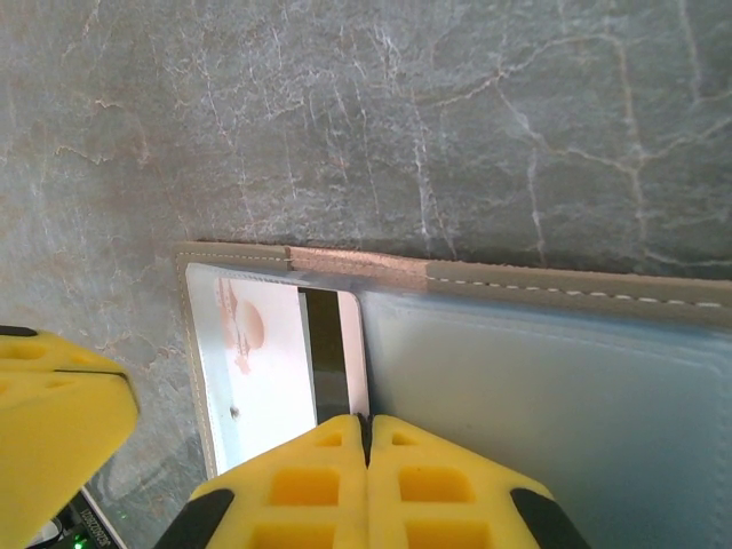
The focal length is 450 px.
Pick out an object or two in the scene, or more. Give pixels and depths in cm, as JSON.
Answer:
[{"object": "grey-blue panel", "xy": [549, 399], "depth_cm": 7.3}]

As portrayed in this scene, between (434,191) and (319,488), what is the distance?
0.054m

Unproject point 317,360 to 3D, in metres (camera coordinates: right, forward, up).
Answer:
(-0.013, 0.107, -0.021)

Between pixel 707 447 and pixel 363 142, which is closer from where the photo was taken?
pixel 707 447

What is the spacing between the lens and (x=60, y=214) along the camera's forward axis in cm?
23.3

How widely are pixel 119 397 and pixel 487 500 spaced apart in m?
0.092

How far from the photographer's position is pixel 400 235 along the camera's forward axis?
0.089 m

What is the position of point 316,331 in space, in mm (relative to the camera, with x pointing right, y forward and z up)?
(-13, 105, -14)

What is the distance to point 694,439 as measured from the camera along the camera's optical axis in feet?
0.199

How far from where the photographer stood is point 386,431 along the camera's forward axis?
0.270 feet

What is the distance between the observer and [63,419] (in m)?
0.097

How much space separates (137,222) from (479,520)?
162mm

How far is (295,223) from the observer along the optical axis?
110 millimetres

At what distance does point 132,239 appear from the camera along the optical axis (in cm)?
17.8

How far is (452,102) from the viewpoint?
7.5 centimetres

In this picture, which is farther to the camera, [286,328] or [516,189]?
[286,328]

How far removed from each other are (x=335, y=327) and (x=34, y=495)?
0.071 meters

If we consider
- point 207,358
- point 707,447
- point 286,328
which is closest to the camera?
point 707,447
